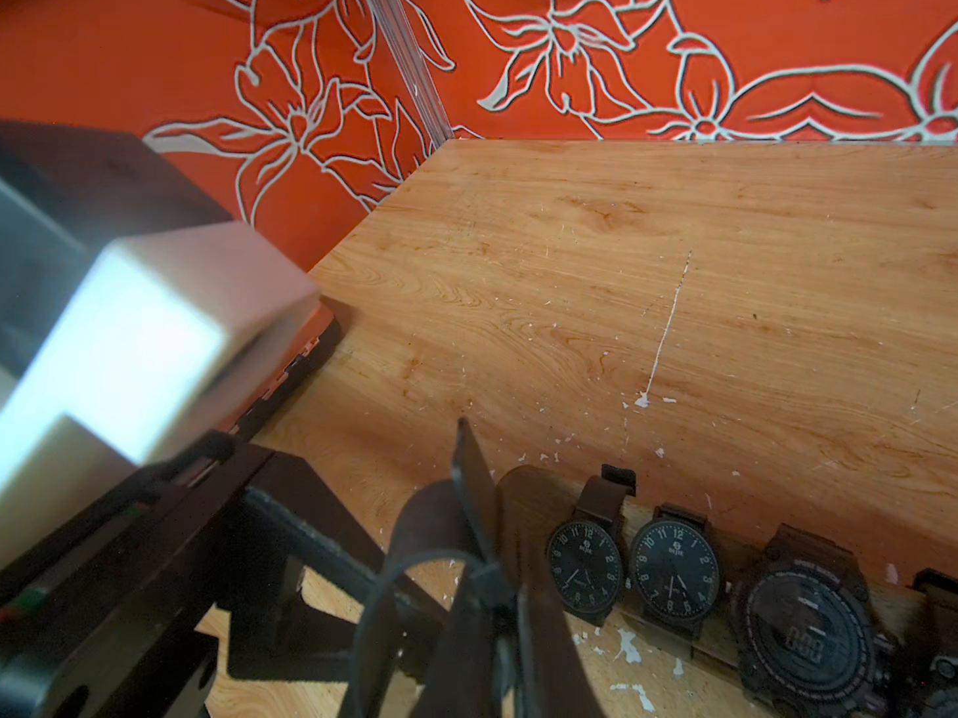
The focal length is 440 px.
To centre the black watch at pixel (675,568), which direction would be productive to pan, right or left?
Answer: right
If the image centre were the origin and the x-axis pointed left, would the black watch's x value be positive or negative?
Answer: negative
